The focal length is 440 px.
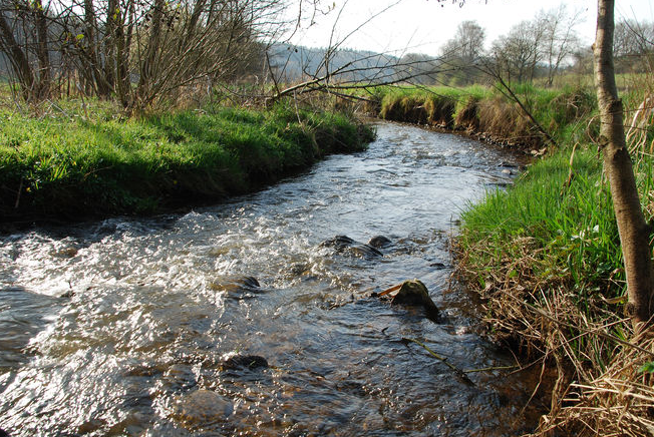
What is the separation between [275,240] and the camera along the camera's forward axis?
517 cm

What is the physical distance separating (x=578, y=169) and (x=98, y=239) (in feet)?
17.5

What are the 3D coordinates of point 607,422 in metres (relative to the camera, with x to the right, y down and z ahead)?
(1.32, 0.96, 2.06)

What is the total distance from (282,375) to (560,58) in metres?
27.8

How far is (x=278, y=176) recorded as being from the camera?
28.7 feet

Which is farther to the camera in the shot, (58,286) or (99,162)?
(99,162)

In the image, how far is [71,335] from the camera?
117 inches

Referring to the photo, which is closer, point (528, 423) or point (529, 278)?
point (528, 423)

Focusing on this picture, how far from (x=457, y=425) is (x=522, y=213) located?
82.8 inches

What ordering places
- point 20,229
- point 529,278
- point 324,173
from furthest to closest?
point 324,173 → point 20,229 → point 529,278

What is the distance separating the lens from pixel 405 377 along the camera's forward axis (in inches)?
110

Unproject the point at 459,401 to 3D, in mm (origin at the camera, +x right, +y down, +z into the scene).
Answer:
(788, 1086, 2594)

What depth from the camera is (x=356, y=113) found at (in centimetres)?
1460

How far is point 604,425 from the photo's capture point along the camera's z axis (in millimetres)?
2064

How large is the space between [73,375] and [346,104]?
12977 millimetres

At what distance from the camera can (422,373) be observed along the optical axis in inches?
112

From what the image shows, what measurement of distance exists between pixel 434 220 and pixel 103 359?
4557mm

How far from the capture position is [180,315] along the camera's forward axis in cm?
333

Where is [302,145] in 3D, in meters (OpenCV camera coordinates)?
(-0.58, -1.72, 10.35)

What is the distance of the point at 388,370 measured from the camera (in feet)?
9.37

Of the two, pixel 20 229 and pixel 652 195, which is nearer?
pixel 652 195

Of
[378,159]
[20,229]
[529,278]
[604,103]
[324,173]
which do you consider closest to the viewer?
[604,103]

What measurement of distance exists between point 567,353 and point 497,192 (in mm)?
2605
